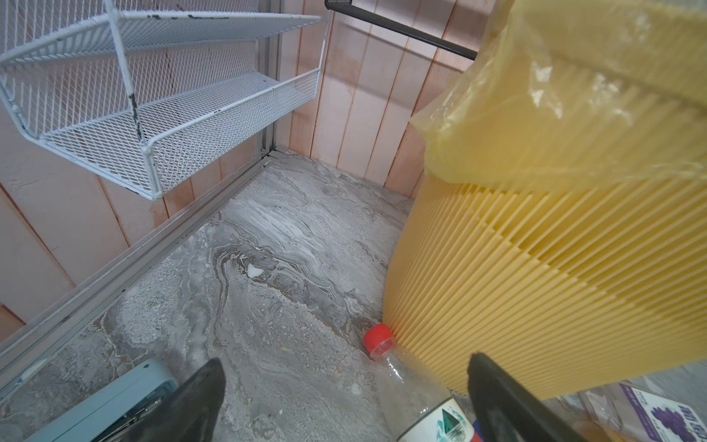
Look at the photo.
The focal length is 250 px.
(1) Estimate depth: the point at (316, 160).
Solution: approx. 0.589 m
(2) What's the length of the vector from the point at (165, 162) to the point at (581, 214)?
Solution: approx. 0.263 m
(3) What is the true 3D distance from the point at (366, 272) to the point at (513, 411)?
Solution: approx. 0.302 m
(4) which is deeper the point at (326, 266) or the point at (165, 162)
Solution: the point at (326, 266)
